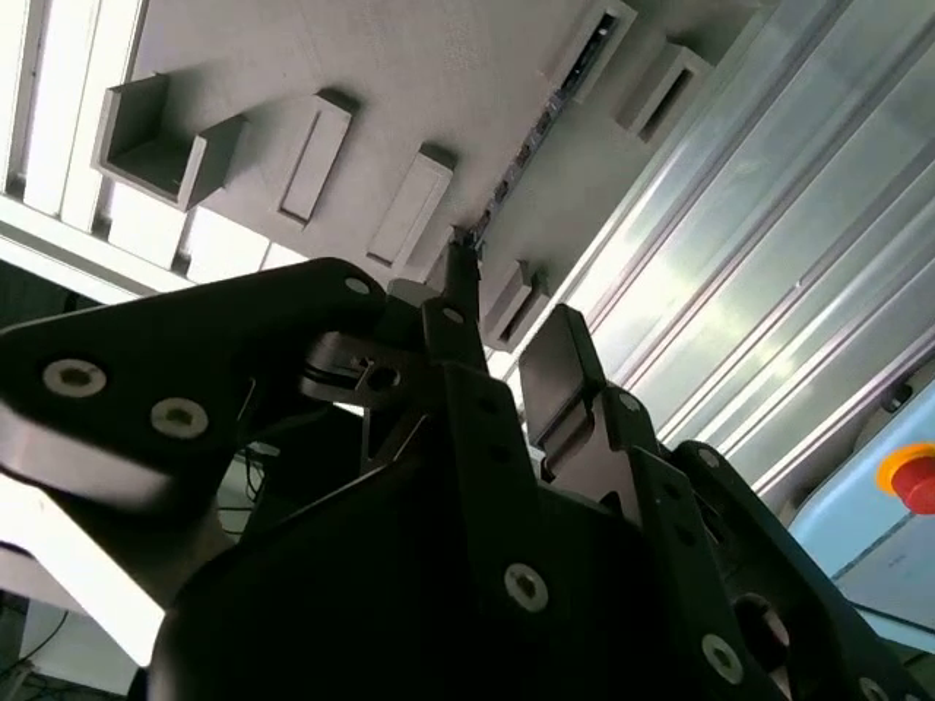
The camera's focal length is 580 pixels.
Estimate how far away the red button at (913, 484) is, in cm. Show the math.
Actual span ≈ 2.6 cm
Edge pixels: (913, 460), (913, 511)
Span in the image = 511 - 460 = 51 px
Distance from the camera = focal length × actual span / span in the image = 580 × 2.6 / 51 = 29.6 cm
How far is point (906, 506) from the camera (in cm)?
29.1
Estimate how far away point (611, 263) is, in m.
0.282
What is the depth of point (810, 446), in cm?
33.8
